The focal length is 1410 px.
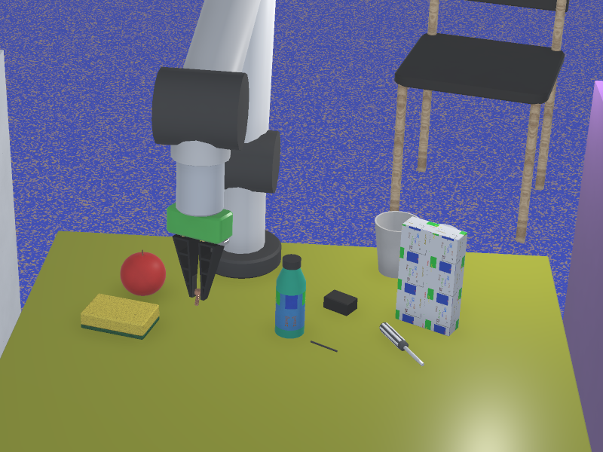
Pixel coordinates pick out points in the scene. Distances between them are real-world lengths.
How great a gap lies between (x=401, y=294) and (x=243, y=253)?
0.307 m

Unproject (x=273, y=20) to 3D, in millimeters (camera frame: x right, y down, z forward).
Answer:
(-47, -343, 2358)

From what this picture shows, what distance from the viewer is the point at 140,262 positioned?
7.697ft

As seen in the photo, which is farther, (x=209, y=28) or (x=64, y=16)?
(x=64, y=16)

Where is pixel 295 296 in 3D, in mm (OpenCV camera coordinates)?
(-9, 112, 2240)

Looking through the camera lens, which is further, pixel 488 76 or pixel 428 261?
pixel 488 76

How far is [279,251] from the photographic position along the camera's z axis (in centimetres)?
247.3

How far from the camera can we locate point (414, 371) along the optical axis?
219.7 cm

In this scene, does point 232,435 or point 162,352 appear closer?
point 232,435

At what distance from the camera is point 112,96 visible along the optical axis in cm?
501.6

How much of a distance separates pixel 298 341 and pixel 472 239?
6.286ft

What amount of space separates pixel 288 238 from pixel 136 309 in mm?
1814

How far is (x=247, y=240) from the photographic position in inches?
96.20

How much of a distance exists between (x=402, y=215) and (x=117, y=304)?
532mm

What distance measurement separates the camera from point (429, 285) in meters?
2.277

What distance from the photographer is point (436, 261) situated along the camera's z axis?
2.253m

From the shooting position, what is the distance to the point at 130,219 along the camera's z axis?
13.636ft

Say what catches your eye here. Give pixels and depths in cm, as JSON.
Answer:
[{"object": "screwdriver", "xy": [398, 340], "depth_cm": 225.0}, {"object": "block", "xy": [340, 302], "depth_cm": 233.9}]
